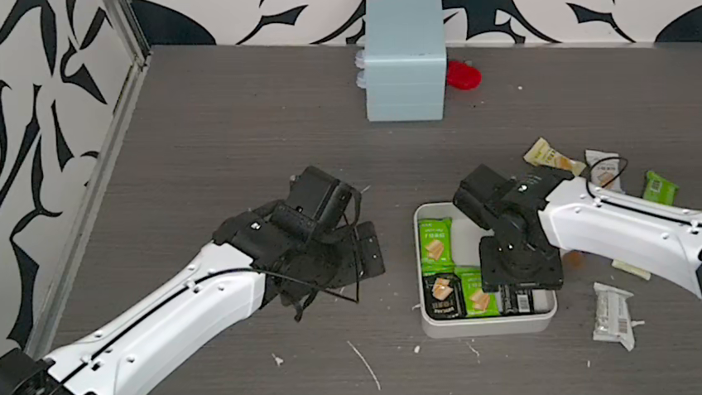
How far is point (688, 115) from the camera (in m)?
1.15
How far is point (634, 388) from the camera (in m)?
0.84
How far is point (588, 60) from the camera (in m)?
1.22
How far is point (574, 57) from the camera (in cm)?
122.5
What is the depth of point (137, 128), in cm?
112.4
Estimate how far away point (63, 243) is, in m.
1.02
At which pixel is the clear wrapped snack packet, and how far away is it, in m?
(614, 324), 0.871 m
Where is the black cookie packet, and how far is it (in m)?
(443, 301), 0.873 m
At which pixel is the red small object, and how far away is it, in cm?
(461, 76), 117.5 cm
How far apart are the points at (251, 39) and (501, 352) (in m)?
0.75
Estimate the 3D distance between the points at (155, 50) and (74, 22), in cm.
20.0
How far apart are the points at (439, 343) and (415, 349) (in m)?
0.04
